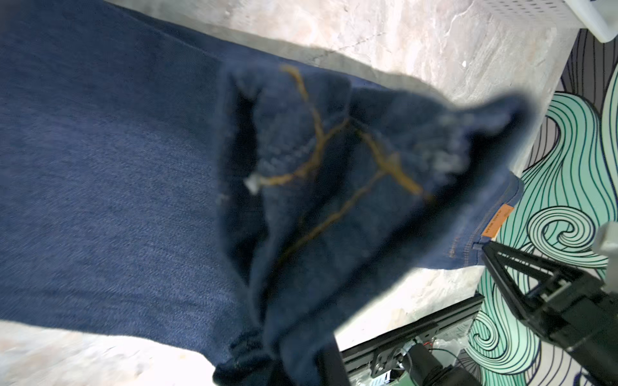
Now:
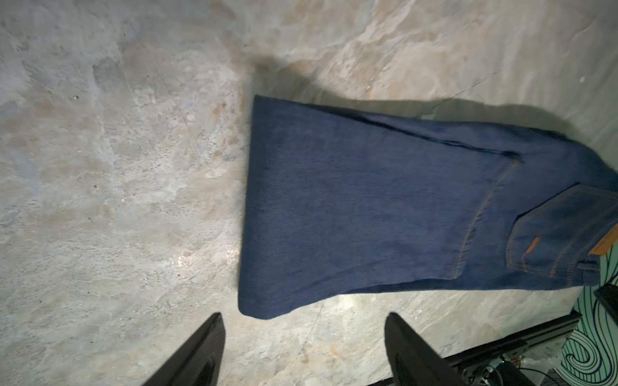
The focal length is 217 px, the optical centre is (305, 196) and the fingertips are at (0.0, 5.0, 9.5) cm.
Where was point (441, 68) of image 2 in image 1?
[318, 13]
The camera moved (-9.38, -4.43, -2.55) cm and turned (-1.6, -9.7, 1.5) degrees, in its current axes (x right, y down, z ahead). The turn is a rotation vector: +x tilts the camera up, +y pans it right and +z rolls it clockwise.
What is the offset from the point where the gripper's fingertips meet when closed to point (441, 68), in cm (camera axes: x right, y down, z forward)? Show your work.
Same point in image 1: (318, 13)
Lens distortion: small
Without the rotation = (318, 13) rotated by (1.6, 9.7, -1.5) degrees = (351, -3)
Shift in x = 351 − 441 = -90 px
Pixels from centre = 351 − 305 = 46 px
Depth = (focal length × move right − pixels from centre × move ahead) ÷ shift = (217 × (-9.38) − 46 × (-2.55)) ÷ (-90) = (-2035.46 − (-117.3)) ÷ (-90) = -1918.16 ÷ (-90) = 21.3 cm
Right of the camera ≈ 13.4 cm
Down from the camera ≈ -11.8 cm
Offset = (right, down, depth) − fingertips = (13.4, -11.8, 21.3) − (0.0, 5.0, 9.5) = (13.4, -16.8, 11.8) cm
Between the fingers? no
